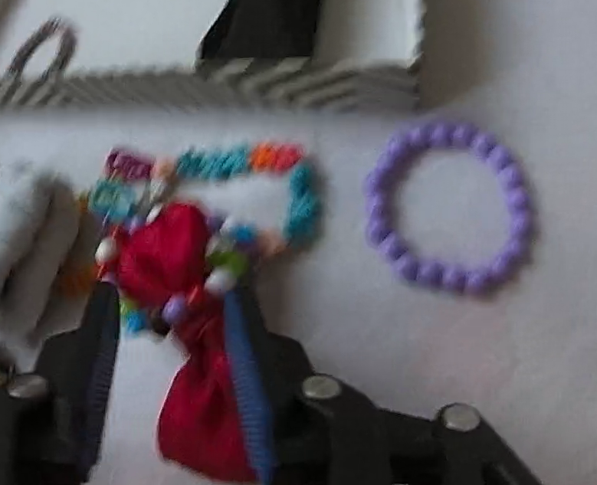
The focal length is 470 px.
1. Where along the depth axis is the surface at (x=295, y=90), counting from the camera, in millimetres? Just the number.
182
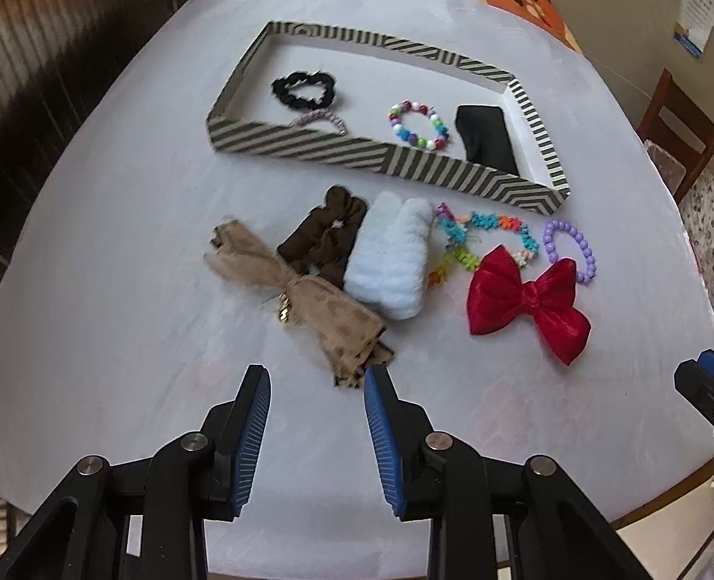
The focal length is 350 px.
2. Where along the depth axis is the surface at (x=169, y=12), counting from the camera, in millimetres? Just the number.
478
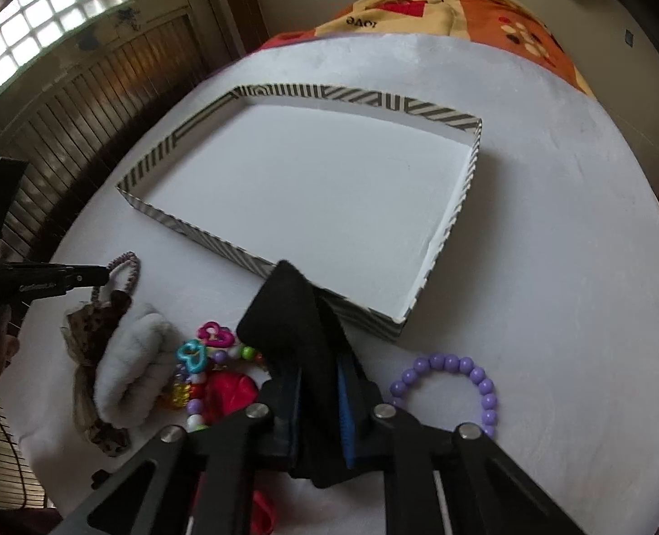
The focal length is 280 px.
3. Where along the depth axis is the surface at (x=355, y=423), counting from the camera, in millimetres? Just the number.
72
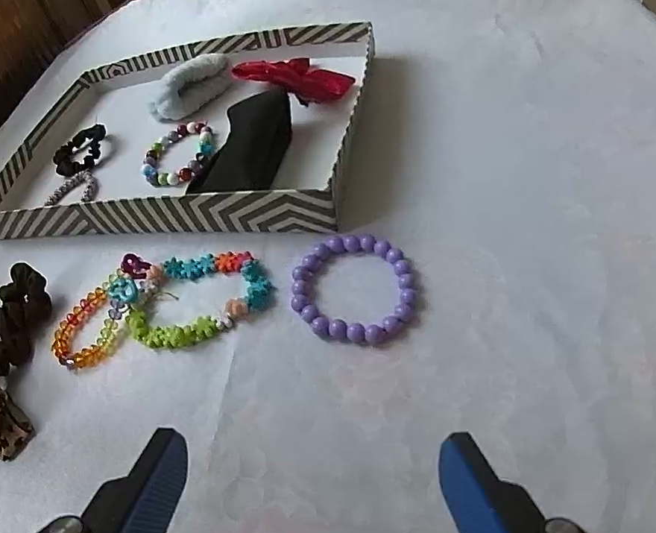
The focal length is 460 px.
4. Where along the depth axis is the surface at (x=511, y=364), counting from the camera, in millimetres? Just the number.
204
